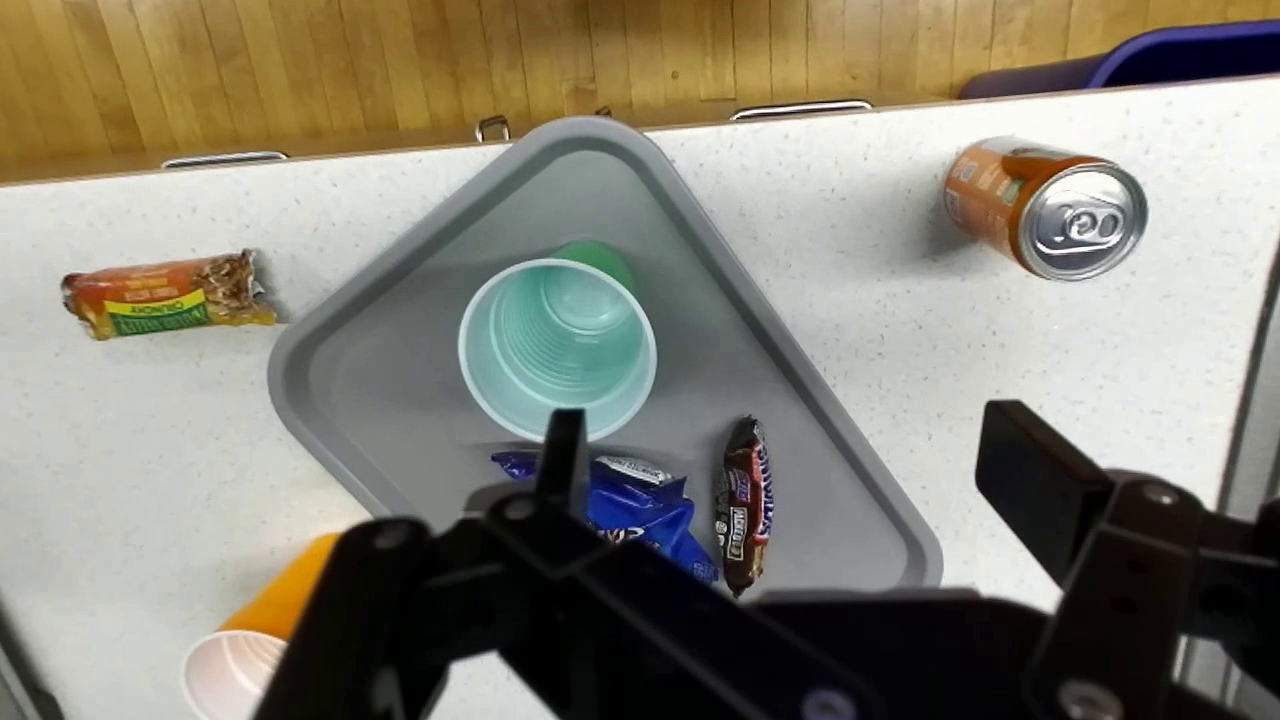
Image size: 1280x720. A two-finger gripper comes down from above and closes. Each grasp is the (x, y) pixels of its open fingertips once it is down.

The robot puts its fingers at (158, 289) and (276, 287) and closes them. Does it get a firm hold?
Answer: No

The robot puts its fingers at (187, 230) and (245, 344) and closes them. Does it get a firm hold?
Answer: Yes

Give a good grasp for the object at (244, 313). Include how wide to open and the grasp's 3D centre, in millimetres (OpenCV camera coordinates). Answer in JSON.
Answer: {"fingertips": [[159, 244], [195, 336]], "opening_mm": 61, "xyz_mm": [-296, -38, 461]}

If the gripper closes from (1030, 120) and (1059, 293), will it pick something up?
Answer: Yes

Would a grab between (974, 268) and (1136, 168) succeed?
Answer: Yes

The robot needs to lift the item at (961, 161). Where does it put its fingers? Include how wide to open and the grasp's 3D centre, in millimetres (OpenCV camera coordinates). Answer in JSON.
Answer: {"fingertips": [[1006, 282], [1094, 131]], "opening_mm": 78, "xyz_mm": [192, -68, 350]}

